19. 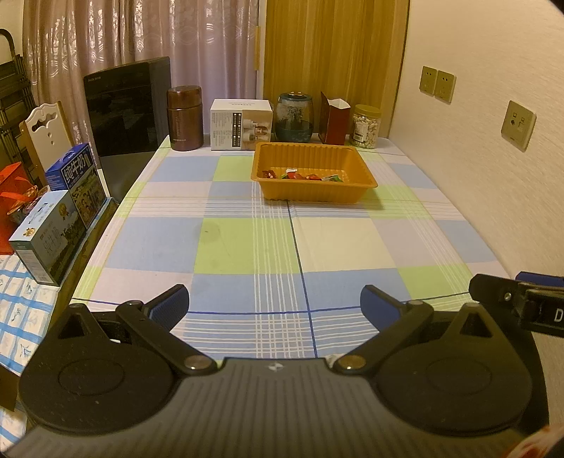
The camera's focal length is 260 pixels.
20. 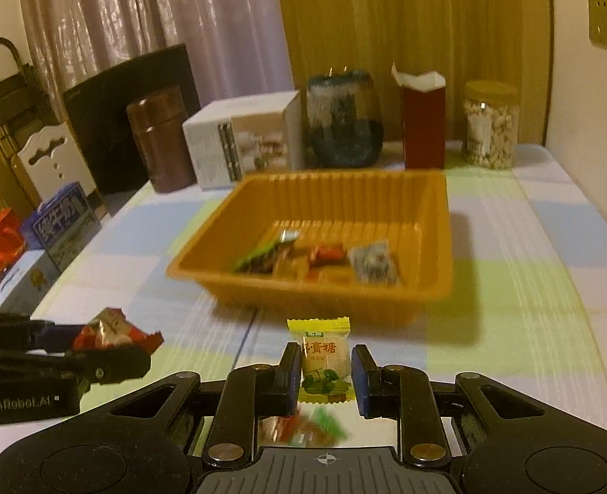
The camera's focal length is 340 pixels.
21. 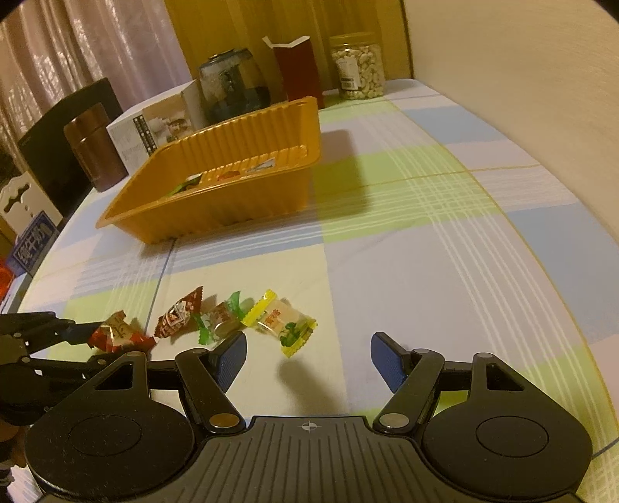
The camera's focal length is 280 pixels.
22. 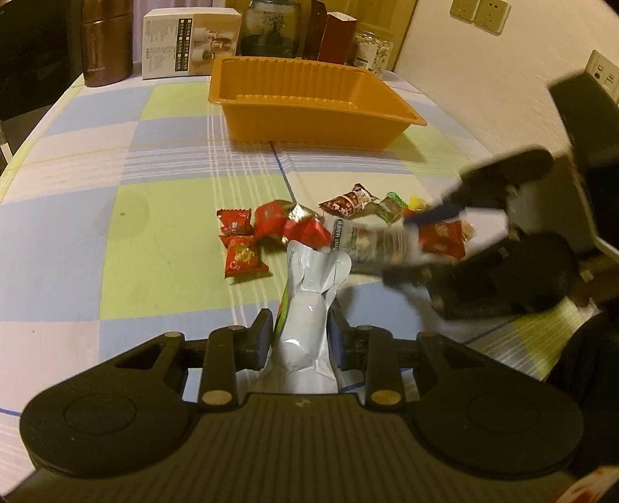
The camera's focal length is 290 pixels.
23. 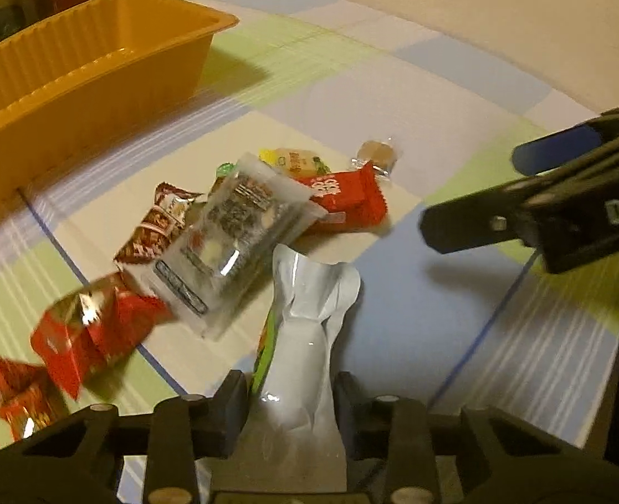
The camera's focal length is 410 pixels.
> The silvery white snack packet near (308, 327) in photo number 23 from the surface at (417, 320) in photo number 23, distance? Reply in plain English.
The direct distance between the silvery white snack packet near (308, 327) in photo number 23 and the surface at (417, 320) in photo number 23 works out to 6.4 cm.
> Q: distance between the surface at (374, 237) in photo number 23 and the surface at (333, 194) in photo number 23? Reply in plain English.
Straight-line distance, the surface at (374, 237) in photo number 23 to the surface at (333, 194) in photo number 23: 3.6 cm.
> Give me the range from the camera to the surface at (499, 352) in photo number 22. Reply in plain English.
The z-distance from the camera to the surface at (499, 352) in photo number 22 is 20.2 cm.
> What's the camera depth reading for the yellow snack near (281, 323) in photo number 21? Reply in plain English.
The distance from the camera to the yellow snack near (281, 323) in photo number 21 comes out to 18.9 cm.
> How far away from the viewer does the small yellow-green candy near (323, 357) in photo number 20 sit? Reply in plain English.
The distance from the camera to the small yellow-green candy near (323, 357) in photo number 20 comes out to 13.6 cm.
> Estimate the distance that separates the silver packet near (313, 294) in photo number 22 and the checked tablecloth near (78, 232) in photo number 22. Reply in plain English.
The real-world distance between the silver packet near (313, 294) in photo number 22 and the checked tablecloth near (78, 232) in photo number 22 is approximately 21.4 cm.
